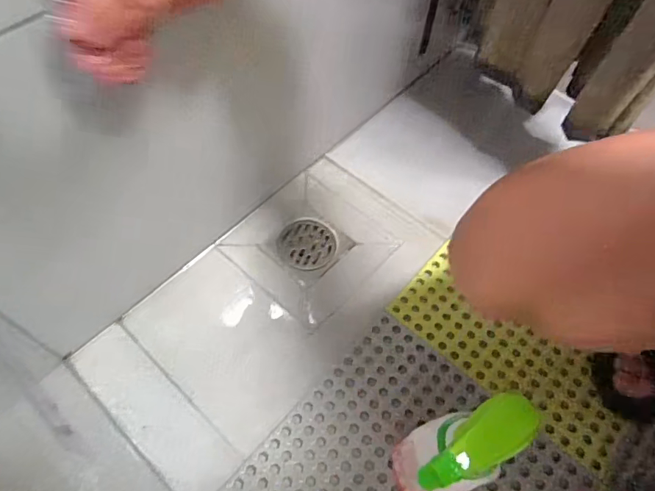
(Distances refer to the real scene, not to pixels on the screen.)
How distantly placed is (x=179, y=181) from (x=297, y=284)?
0.735 ft

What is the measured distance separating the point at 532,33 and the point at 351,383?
50.5 centimetres

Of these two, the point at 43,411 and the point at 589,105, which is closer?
the point at 43,411

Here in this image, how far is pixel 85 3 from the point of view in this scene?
12.45 inches

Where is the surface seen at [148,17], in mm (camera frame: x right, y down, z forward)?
(-135, -172, 344)

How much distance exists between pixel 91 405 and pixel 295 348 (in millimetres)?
245

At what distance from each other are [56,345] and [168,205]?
22.8 centimetres

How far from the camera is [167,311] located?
0.604 metres

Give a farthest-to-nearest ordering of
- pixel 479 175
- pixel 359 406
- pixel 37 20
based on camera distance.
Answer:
1. pixel 479 175
2. pixel 359 406
3. pixel 37 20

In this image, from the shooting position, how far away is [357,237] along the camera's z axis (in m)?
0.685

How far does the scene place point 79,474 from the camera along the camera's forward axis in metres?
0.470

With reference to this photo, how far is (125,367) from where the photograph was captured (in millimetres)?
558

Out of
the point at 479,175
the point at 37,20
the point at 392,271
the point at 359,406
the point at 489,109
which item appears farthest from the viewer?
the point at 489,109

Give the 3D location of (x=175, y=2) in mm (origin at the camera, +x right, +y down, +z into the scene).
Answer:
(-115, -184, 347)

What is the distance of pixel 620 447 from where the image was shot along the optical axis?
1.759ft

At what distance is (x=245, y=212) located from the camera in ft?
2.298

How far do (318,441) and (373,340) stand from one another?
138mm

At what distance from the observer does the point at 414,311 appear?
2.011 feet

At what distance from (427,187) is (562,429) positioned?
0.378 meters

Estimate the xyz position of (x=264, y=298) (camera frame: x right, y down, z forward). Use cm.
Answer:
(-8.6, 7.2, 62.7)

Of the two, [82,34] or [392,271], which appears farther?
[392,271]

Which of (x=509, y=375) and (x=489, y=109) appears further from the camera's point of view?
(x=489, y=109)

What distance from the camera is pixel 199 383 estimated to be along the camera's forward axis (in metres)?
0.558
